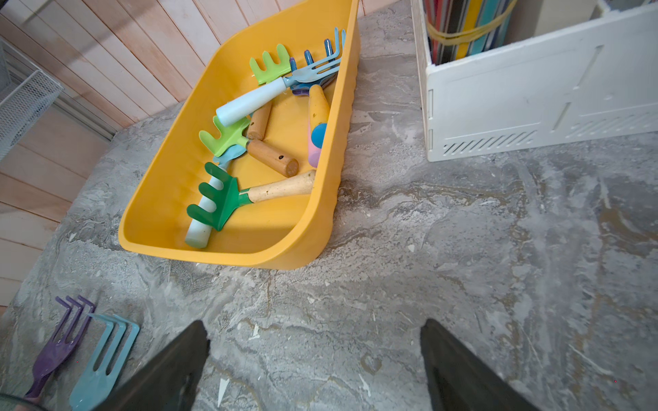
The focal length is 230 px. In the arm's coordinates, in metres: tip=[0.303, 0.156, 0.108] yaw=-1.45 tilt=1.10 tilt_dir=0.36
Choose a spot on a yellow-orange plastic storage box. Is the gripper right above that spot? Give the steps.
Yellow-orange plastic storage box: pixel (275, 233)
Going straight down, the gripper lands at: (373, 347)
Gap right in the picture ~ -0.091 m
Gap up in the picture ~ 0.102 m
Picture right, in the arm's axes = (cos(yaw), sin(yaw)) = (cos(-1.45), sin(-1.45)) = (0.121, -0.993)
Picture up, in the arm's axes = (-sin(yaw), cos(yaw)) = (0.993, 0.121)
Move = gap right * picture right + gap up * picture up = -0.091 * (0.121, -0.993) + 0.102 * (0.993, 0.121) = (0.090, 0.103) m
New position = tip + move = (0.303, 0.156) + (0.090, 0.103) = (0.393, 0.259) m
Distance to move = sqrt(0.090**2 + 0.103**2) = 0.137 m
Lined up (within 0.02 m)? 0.137 >= 0.02, so no
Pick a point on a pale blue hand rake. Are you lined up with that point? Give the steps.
Pale blue hand rake: pixel (92, 388)
Going straight down, the gripper lands at: (373, 347)
Gap right in the picture ~ -0.312 m
Gap up in the picture ~ -0.034 m
Picture right, in the arm's axes = (cos(yaw), sin(yaw)) = (cos(-1.45), sin(-1.45)) = (0.121, -0.993)
Picture up, in the arm's axes = (-sin(yaw), cos(yaw)) = (0.993, 0.121)
Move = gap right * picture right + gap up * picture up = -0.312 * (0.121, -0.993) + (-0.034) * (0.993, 0.121) = (-0.072, 0.306) m
New position = tip + move = (0.303, 0.156) + (-0.072, 0.306) = (0.231, 0.462) m
Distance to move = sqrt((-0.072)**2 + 0.306**2) = 0.314 m
Lined up (within 0.02 m)? 0.314 >= 0.02, so no
